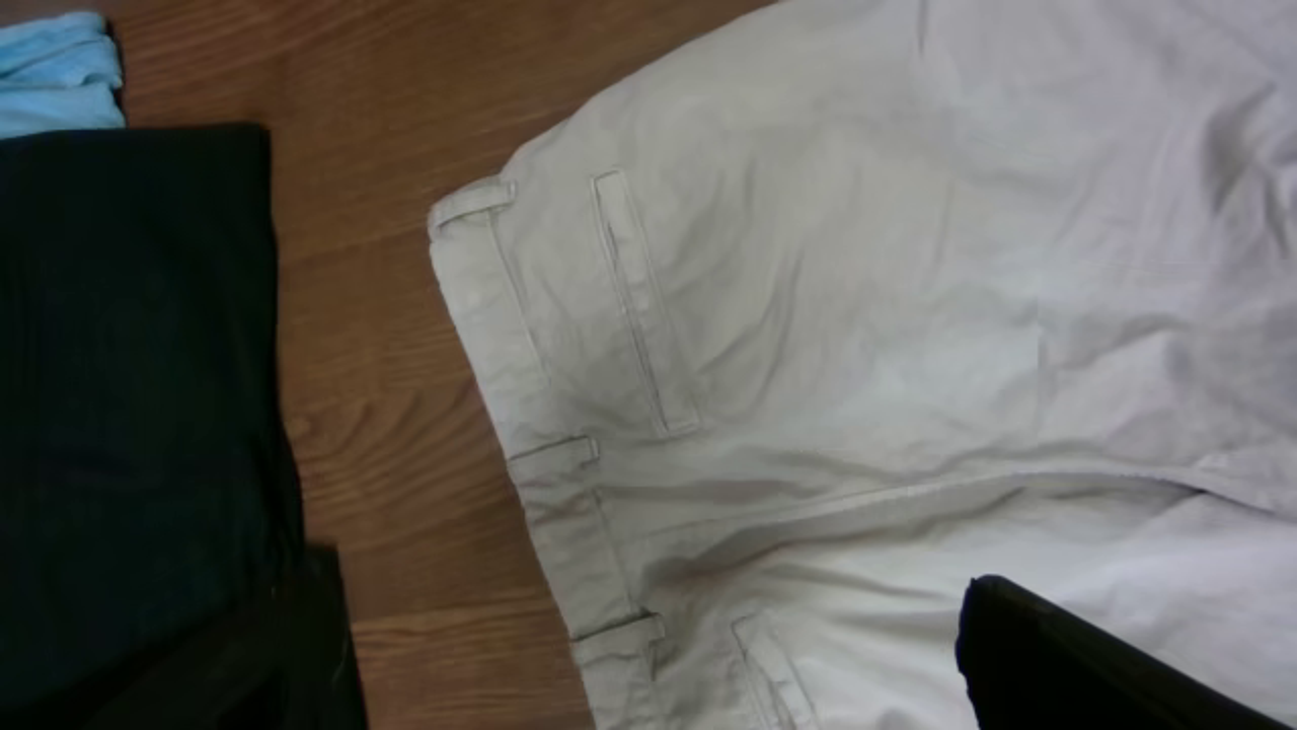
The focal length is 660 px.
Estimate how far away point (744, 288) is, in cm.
35.5
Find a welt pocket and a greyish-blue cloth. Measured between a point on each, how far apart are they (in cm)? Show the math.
Welt pocket: pixel (623, 240), depth ≈ 36.2 cm
Greyish-blue cloth: pixel (61, 69), depth ≈ 38.3 cm
Offset in the image plane ≈ 34.7 cm
Depth offset = 38.3 - 36.2 = 2.1 cm
Distance = √(offset in the image plane² + depth offset²) = √(34.7² + 2.1²) = 34.8 cm
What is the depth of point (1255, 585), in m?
0.330
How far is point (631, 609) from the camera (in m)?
0.363
